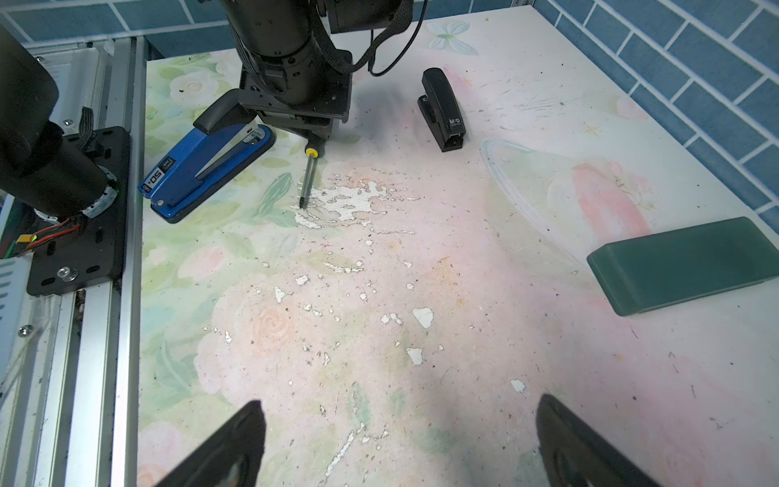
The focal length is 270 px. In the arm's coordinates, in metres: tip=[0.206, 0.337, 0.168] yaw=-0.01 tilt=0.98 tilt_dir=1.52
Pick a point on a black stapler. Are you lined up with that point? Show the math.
Black stapler: pixel (439, 107)
Going straight down, the gripper lands at: (380, 414)
Gap right in the picture ≈ 0.069 m
Gap up in the picture ≈ 0.323 m
Picture right, in the arm's axes = (cos(yaw), sin(yaw)) = (cos(-0.01), sin(-0.01)) = (1.000, -0.010)
Picture up, in the arm's axes = (-sin(yaw), cos(yaw)) = (0.010, 1.000)
Move = gap right × picture right + gap up × picture up = 0.069 × (1.000, -0.010) + 0.323 × (0.010, 1.000) = (0.072, 0.322) m
New position = tip + move = (0.206, 0.337) + (0.072, 0.322) = (0.278, 0.659) m
Length of the move = √(0.072² + 0.322²) = 0.330 m
Lined up (within 0.02 m)? 0.330 ≥ 0.02, so no
